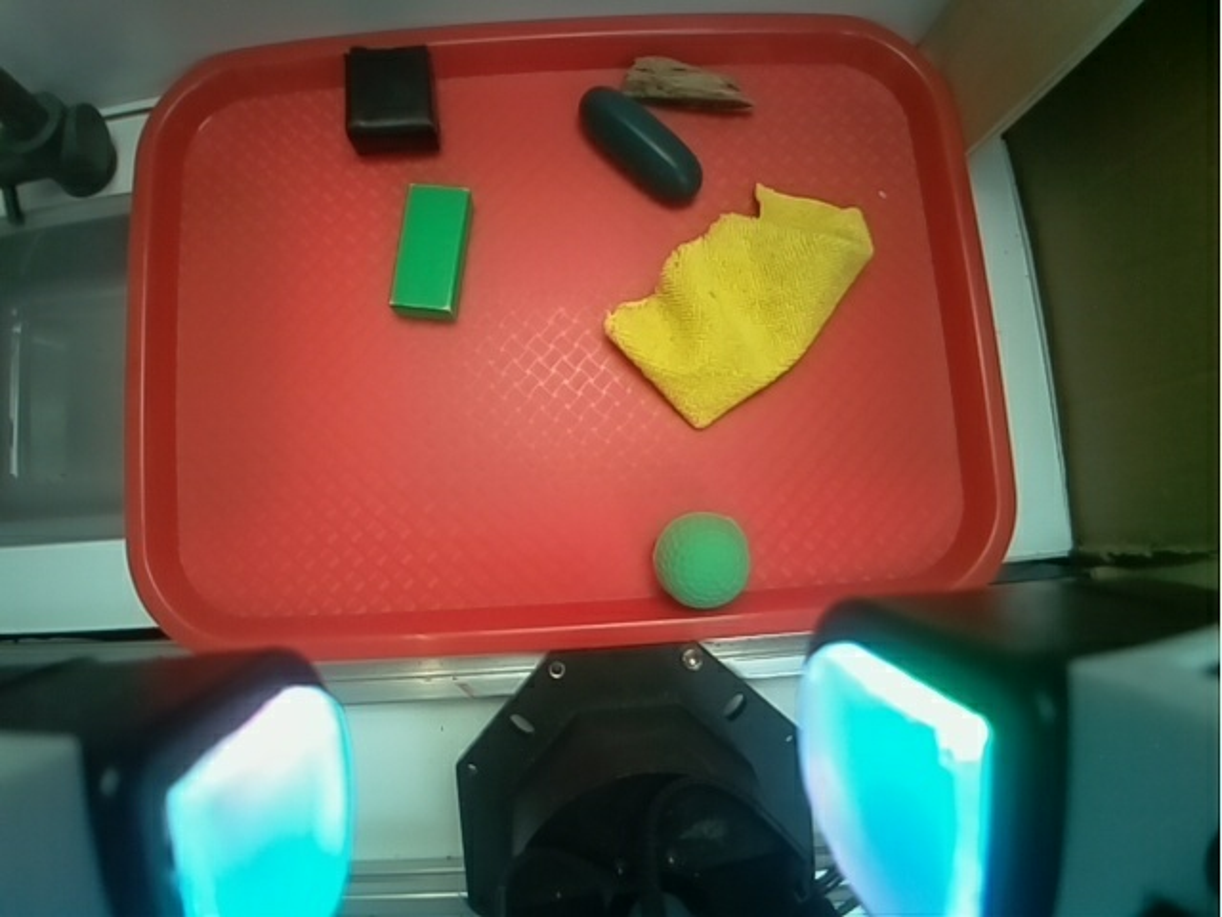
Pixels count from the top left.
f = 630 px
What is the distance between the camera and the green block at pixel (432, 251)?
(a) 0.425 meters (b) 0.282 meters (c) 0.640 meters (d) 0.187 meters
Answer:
(b)
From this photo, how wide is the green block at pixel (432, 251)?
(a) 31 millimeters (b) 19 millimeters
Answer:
(a)
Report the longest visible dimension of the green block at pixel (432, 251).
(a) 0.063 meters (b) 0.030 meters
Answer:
(a)
